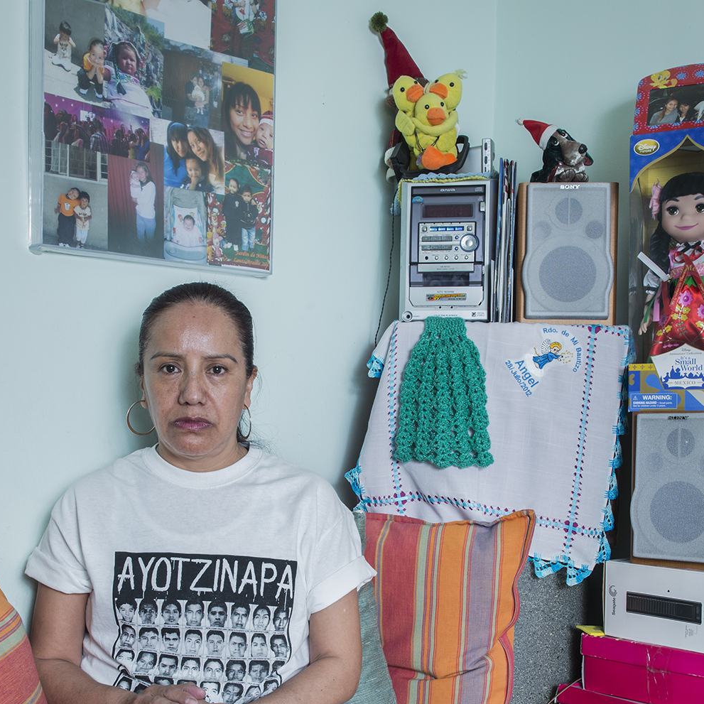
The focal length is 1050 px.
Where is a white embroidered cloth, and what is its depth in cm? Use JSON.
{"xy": [523, 438], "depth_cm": 170.8}
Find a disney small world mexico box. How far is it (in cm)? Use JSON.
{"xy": [690, 239], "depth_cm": 162.6}
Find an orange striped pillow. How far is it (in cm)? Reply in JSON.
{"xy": [450, 636], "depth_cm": 155.2}
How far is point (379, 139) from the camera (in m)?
1.915
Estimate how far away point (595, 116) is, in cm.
190.6
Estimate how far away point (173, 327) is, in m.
1.460
